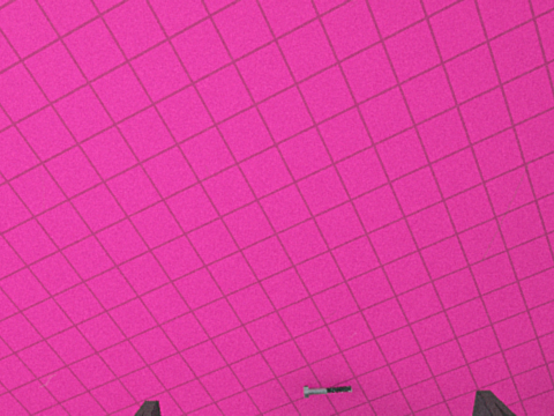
Which one's nearer, the bolt near (324, 391) or the spot at pixel (241, 80)?
Answer: the spot at pixel (241, 80)
How much is the distance from the spot at pixel (391, 41) to the bolt near (324, 391) in millimeters?
Answer: 146 mm
Please report the distance between the lens and the spot at pixel (293, 65). (Unit: millimeters)
Answer: 150 mm
Can you tell how far the spot at pixel (391, 41) is from the camera in millimeters?
Answer: 147 mm
Range to the spot at pixel (330, 69) in millimeters?
Answer: 151 mm
i need the depth for the spot at pixel (73, 194)
(Unit: millimeters)
Answer: 168 mm
